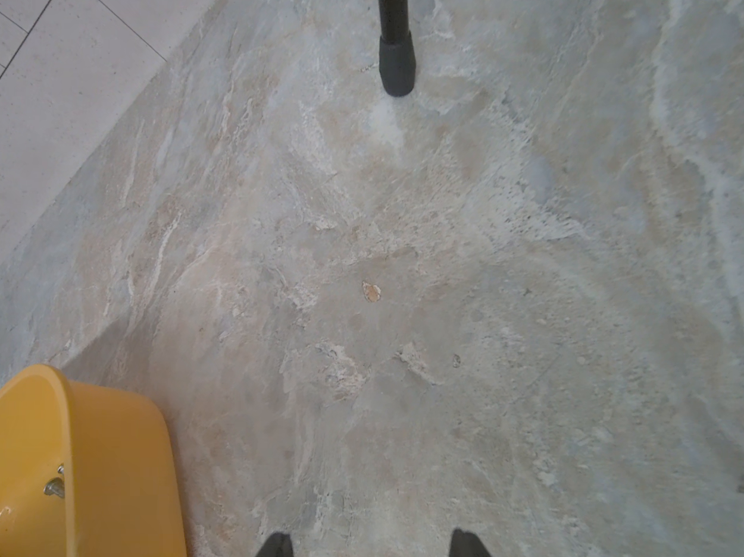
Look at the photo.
Prompt: gripper to the box at pixel [112, 438]: go left or go right? Answer in a sentence.
Response: To grasp the box at pixel [112, 438], the jaws have to slide left.

Prompt: In the approach direction, what's the distance between the fingertips and the box at pixel [112, 438]? [cm] Answer in a sentence.
Response: For the fingertips to be even with the box at pixel [112, 438], the arm must advance 9.5cm.

